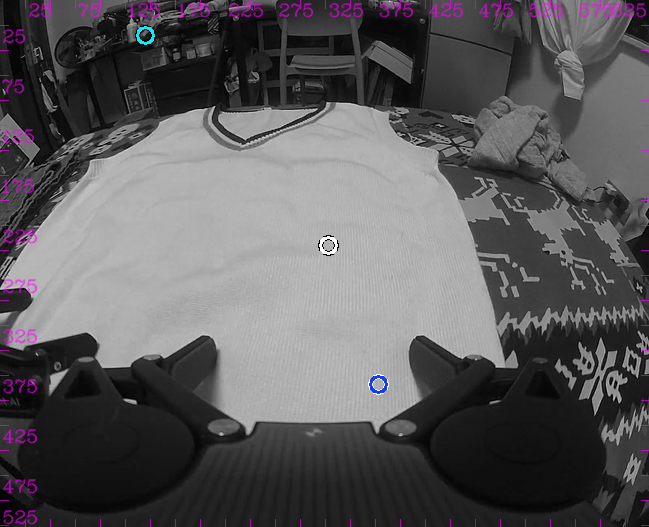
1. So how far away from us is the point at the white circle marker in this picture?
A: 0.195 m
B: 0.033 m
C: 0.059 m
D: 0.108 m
A
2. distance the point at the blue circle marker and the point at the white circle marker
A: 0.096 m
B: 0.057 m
A
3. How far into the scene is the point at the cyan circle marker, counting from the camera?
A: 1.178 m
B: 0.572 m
A
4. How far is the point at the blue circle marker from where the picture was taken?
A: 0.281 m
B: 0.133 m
B
